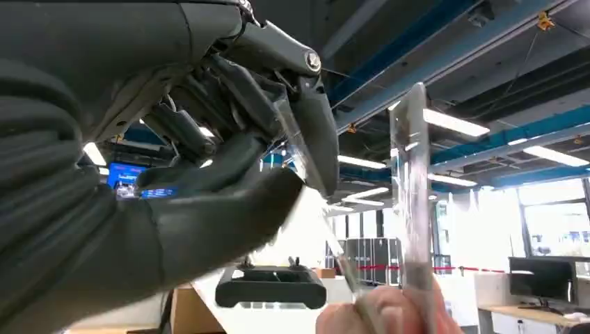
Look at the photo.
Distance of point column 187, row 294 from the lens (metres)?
Along the camera's viewing axis, point column 187, row 294 is 0.745 m out.
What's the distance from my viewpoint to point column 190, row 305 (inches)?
Along the camera's viewing axis, point column 190, row 305 is 29.2 in out.
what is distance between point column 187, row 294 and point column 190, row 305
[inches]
Point column 187, row 294 and point column 190, row 305 are 1.1 in apart.
